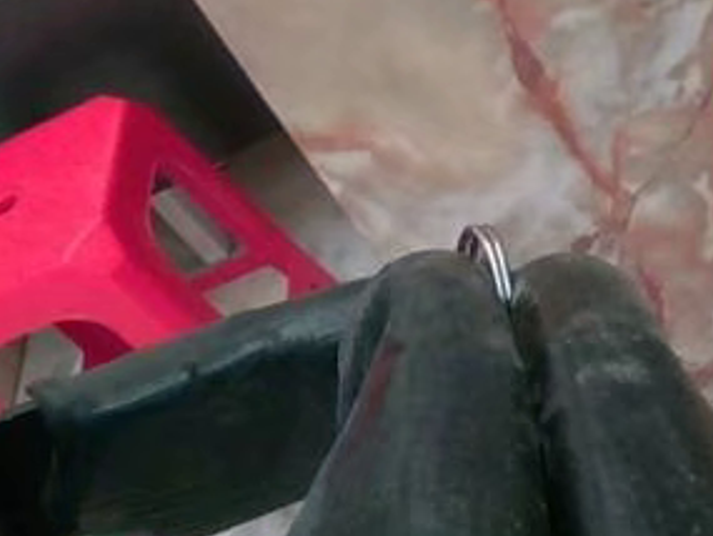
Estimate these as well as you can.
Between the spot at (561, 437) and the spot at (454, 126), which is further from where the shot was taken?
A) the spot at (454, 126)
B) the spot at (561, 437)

A)

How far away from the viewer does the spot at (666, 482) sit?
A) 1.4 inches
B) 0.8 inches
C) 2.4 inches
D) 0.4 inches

C)

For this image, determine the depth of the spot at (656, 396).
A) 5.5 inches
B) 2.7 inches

B)

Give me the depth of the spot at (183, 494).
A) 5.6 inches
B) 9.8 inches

A)

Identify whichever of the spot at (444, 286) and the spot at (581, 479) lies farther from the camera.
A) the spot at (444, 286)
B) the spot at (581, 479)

A)

